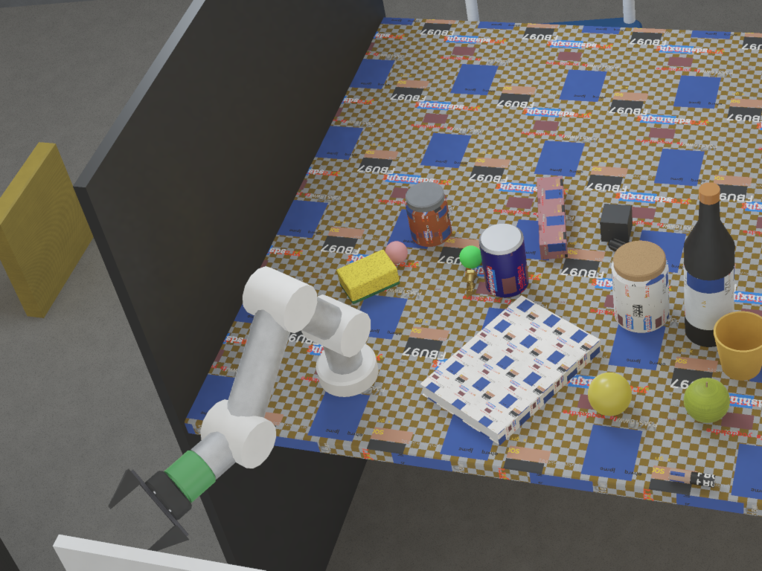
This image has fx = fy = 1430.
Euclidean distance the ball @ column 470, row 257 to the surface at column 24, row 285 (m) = 1.63
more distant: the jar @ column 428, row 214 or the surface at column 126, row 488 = jar @ column 428, row 214
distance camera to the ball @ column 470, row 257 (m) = 2.46
